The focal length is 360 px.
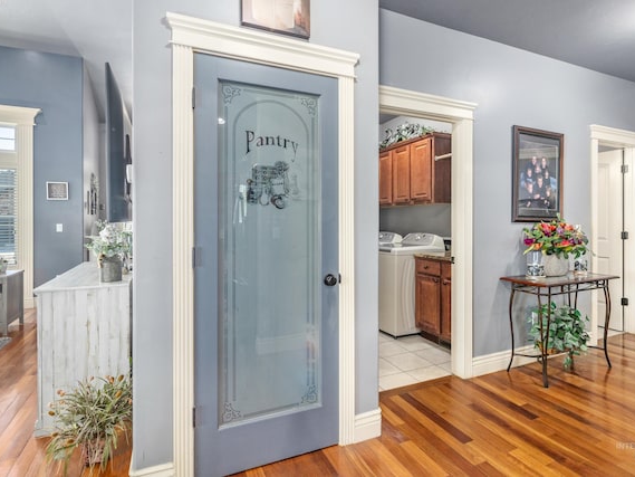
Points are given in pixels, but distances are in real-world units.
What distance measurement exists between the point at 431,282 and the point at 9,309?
4436 millimetres

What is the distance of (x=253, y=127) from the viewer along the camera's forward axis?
73.1 inches

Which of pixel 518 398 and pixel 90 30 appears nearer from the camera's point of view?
pixel 518 398

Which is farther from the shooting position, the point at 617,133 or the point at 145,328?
the point at 617,133

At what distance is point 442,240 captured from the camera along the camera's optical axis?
13.5 ft

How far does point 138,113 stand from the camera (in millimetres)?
1633

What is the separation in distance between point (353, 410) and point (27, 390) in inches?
94.5

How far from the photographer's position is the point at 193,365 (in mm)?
1732

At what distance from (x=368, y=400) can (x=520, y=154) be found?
97.3 inches

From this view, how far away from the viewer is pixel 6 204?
4.81 metres

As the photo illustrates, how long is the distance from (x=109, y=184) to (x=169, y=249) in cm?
72

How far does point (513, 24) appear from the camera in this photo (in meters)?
2.72

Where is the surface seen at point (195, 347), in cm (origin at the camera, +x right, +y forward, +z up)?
(-58, 175, -53)

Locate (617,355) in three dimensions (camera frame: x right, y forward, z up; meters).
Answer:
(2.87, 3.34, -1.12)

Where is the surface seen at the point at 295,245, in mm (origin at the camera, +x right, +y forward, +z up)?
(-120, 1957, -36)

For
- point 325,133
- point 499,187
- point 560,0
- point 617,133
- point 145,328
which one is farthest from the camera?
point 617,133

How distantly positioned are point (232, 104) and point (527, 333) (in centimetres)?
317

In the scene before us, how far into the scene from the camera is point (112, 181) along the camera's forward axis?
2.10 m

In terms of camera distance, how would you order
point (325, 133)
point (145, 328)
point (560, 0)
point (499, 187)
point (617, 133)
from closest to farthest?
point (145, 328), point (325, 133), point (560, 0), point (499, 187), point (617, 133)

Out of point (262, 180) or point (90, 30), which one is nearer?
point (262, 180)

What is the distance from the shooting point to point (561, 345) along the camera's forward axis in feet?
9.51

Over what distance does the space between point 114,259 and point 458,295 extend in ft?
8.39

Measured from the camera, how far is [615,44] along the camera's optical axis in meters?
3.00
